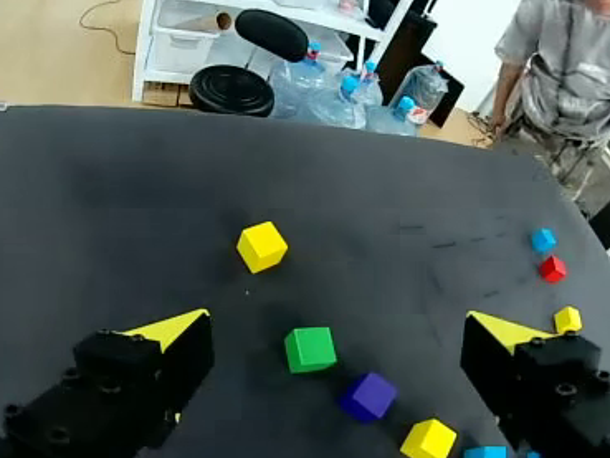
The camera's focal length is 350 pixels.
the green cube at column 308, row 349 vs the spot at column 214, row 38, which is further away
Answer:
spot at column 214, row 38
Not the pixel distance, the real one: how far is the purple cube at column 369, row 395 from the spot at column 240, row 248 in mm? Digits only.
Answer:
167
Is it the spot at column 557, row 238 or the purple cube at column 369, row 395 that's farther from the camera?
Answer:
spot at column 557, row 238
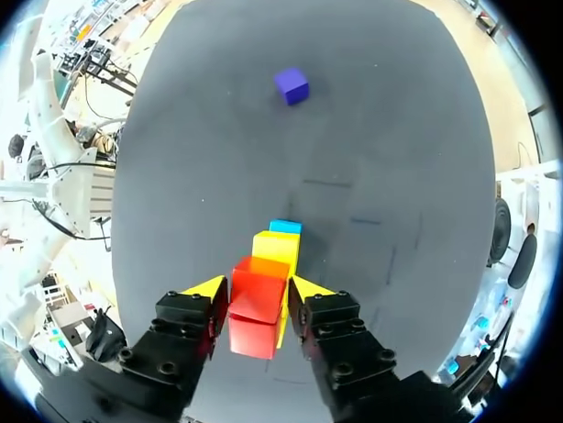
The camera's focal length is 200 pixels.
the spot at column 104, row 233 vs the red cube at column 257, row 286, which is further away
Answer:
spot at column 104, row 233
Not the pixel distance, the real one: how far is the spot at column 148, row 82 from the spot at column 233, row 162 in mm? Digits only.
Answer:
280
